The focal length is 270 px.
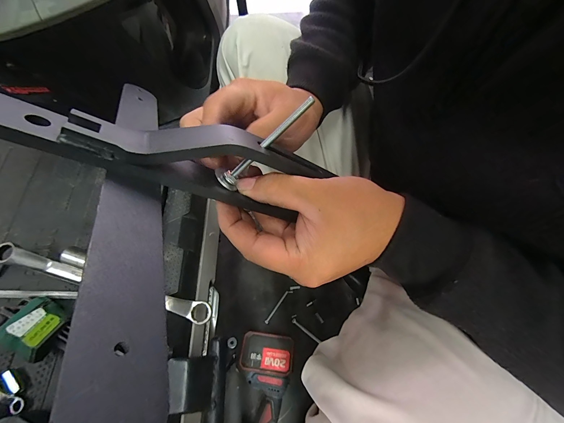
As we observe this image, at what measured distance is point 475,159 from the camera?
0.669ft

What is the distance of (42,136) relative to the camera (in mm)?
132

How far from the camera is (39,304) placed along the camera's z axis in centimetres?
29.6

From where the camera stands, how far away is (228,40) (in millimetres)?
380

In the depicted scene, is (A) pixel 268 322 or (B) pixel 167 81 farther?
(A) pixel 268 322

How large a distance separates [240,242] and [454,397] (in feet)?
0.54

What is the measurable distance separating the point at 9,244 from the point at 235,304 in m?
0.45

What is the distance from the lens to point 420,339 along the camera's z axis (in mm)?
208

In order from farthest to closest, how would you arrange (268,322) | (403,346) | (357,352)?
(268,322), (357,352), (403,346)

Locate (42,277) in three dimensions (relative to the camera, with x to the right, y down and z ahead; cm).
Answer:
(-29.6, 8.1, 32.8)

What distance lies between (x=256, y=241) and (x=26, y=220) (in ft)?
1.20

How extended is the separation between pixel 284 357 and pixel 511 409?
1.458 feet

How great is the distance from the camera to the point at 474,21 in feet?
0.59

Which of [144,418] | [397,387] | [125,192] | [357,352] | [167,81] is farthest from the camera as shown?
[167,81]

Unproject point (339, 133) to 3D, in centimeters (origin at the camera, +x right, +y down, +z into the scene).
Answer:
(8.8, -12.1, 40.9)

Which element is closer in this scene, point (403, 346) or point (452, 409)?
point (452, 409)

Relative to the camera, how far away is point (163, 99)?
0.43 m

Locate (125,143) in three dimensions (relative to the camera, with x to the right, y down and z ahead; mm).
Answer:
(-90, -39, 153)

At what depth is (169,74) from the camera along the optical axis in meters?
0.43

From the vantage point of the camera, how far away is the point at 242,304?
26.45 inches

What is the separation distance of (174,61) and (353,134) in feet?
1.02

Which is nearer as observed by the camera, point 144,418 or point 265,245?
point 144,418

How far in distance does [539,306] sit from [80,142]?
29.5 centimetres
